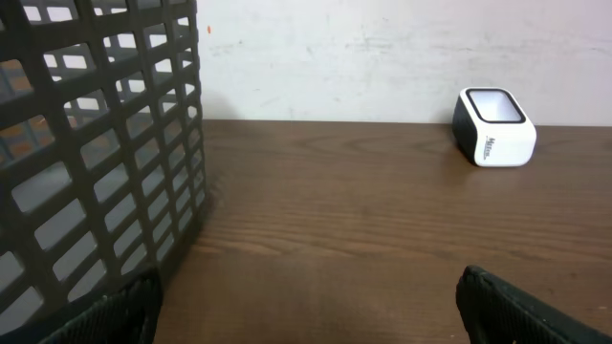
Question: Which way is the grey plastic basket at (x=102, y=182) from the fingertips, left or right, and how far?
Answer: Left: 125 mm.

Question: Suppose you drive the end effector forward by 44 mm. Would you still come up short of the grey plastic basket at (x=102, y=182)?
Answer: Yep.

